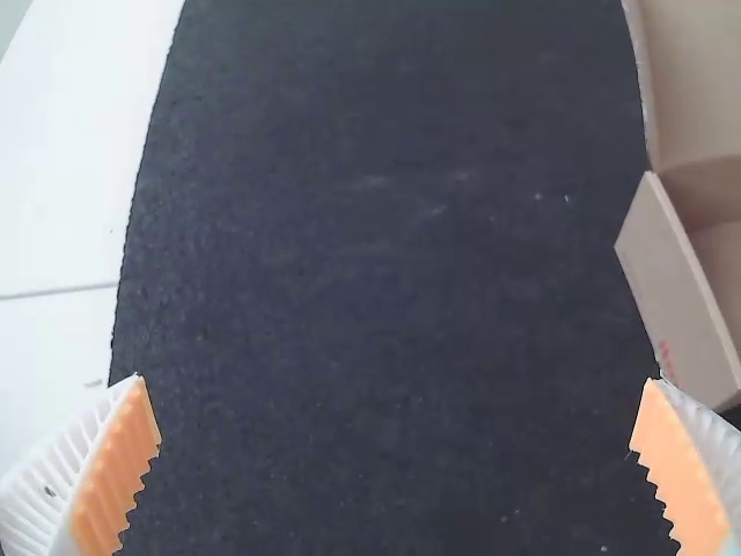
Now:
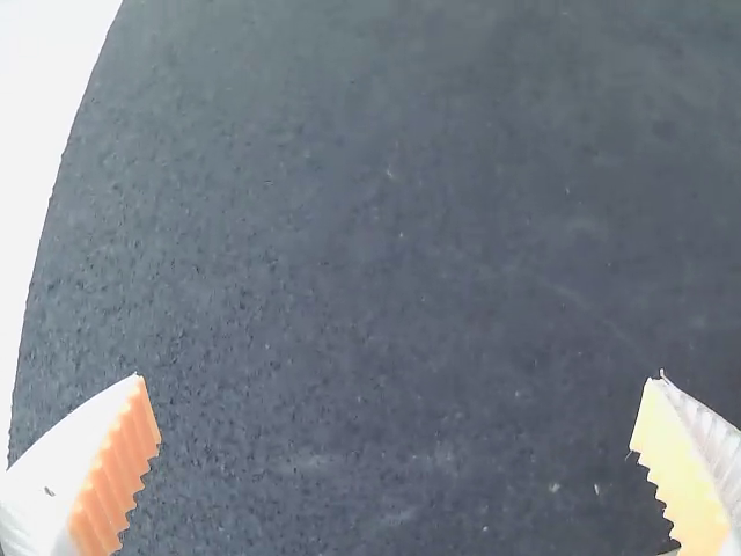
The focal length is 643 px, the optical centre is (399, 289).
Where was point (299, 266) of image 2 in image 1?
[362, 77]
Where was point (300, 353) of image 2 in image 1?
[364, 122]
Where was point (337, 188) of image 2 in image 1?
[385, 35]
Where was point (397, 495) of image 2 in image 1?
[432, 198]
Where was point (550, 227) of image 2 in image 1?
[527, 56]
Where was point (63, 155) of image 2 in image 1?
[175, 28]
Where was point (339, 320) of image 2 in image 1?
[390, 103]
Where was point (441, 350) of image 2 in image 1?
[458, 118]
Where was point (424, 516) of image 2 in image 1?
[450, 210]
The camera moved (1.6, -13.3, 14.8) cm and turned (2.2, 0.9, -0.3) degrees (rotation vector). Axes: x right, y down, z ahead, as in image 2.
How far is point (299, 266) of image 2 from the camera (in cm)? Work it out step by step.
In image 1: (362, 77)
Lens distortion: too large to triangulate
Depth ≈ 32.3 cm
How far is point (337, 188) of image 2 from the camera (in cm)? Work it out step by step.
In image 1: (385, 35)
Lens distortion: too large to triangulate
Depth ≈ 34.4 cm
